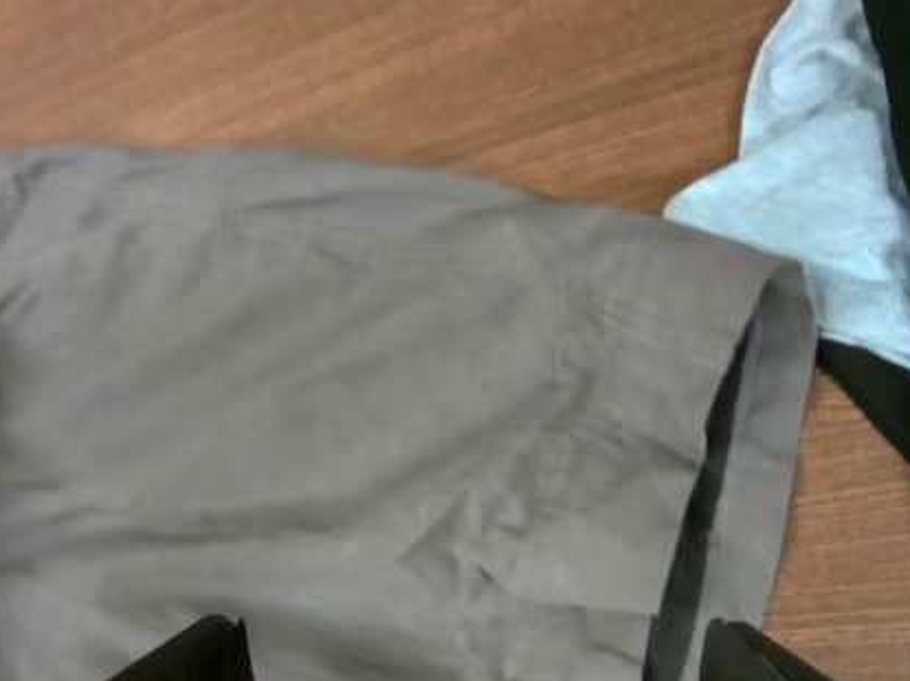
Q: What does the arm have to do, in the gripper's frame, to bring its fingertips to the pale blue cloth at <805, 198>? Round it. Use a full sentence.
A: Expressed in the hand's own frame, the displacement to the pale blue cloth at <805, 198> is 5 in to the right, 1 in up and 8 in forward.
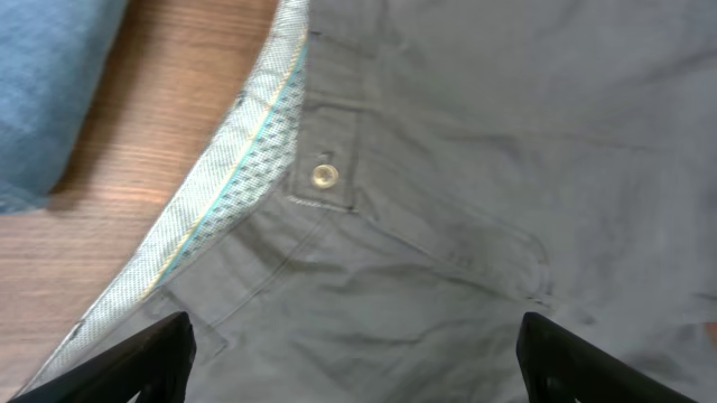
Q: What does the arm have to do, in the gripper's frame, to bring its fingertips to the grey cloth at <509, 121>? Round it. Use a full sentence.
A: Expressed in the hand's own frame, the displacement to the grey cloth at <509, 121> is 4 in to the right, 0 in up and 8 in forward.
